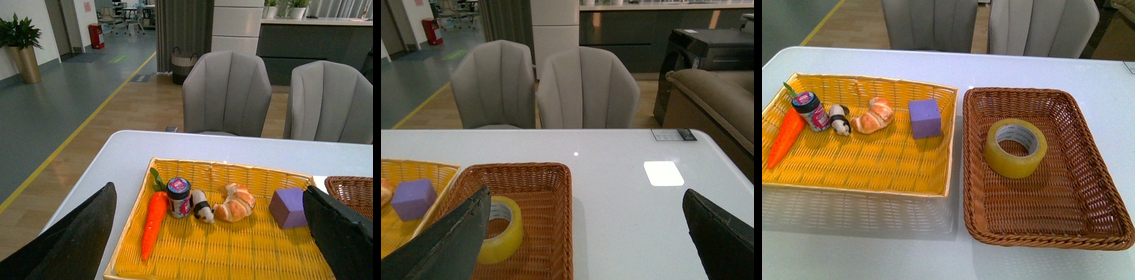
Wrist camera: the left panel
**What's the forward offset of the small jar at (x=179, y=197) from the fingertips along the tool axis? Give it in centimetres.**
about 26 centimetres

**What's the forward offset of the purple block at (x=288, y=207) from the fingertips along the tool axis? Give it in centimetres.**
about 25 centimetres

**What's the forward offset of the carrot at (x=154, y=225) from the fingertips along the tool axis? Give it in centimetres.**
about 23 centimetres

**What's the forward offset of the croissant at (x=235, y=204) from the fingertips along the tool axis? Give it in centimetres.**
about 27 centimetres

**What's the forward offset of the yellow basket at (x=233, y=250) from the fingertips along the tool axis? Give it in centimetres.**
about 20 centimetres

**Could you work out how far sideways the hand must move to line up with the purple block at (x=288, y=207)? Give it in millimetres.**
right: 190 millimetres

